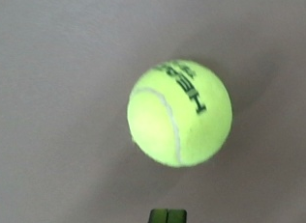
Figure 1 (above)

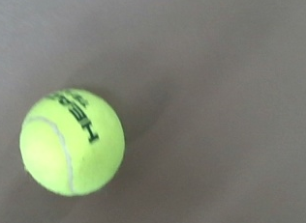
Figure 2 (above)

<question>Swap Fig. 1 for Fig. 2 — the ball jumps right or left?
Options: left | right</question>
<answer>left</answer>
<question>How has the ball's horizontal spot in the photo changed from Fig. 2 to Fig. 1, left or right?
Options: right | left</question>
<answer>right</answer>
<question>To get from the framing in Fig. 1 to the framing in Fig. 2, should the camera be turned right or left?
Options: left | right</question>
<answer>right</answer>
